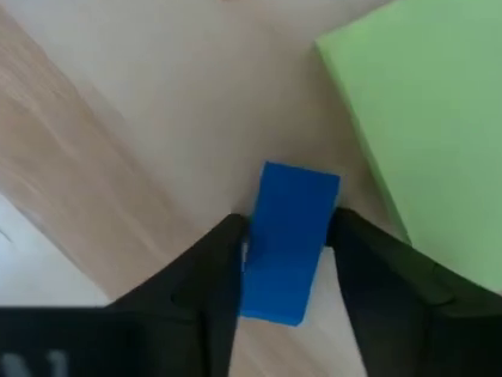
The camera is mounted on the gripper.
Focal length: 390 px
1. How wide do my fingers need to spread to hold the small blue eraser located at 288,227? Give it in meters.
0.018m
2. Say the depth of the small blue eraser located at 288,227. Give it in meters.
0.094m
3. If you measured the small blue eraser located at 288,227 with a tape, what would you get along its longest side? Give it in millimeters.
38mm
